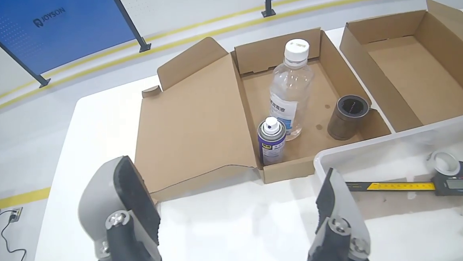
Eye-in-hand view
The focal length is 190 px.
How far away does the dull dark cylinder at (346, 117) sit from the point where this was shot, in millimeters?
312 millimeters.
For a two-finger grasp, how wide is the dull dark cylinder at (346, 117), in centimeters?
5.7 centimeters.
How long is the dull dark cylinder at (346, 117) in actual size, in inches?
3.3 inches.
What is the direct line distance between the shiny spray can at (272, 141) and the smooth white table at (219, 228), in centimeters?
17.5 centimeters.
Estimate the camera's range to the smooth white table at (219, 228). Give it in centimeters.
33.6 centimeters.
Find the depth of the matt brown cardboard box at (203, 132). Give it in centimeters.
38.2 centimeters.
